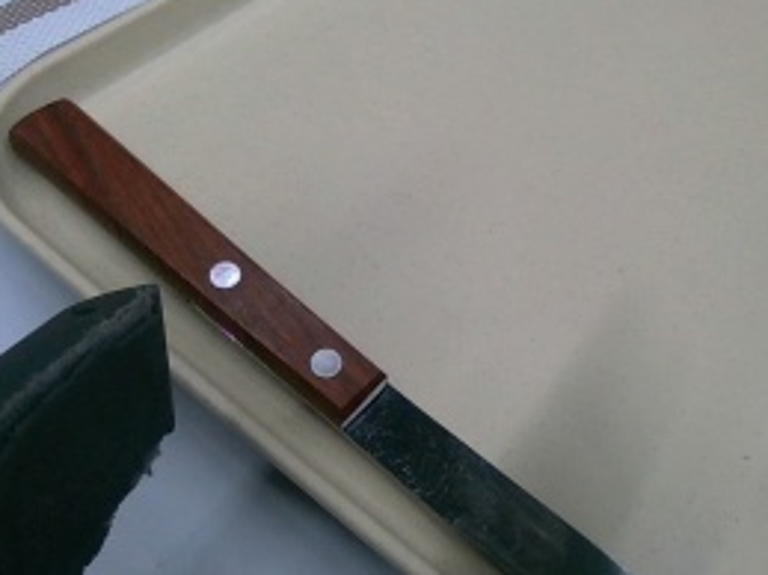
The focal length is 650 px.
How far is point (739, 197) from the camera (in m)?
0.176
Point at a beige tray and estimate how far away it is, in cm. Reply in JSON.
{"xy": [627, 134], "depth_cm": 18.2}
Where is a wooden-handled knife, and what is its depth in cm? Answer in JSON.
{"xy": [241, 300], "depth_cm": 12.6}
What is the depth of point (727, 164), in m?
0.182
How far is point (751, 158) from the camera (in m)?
0.185
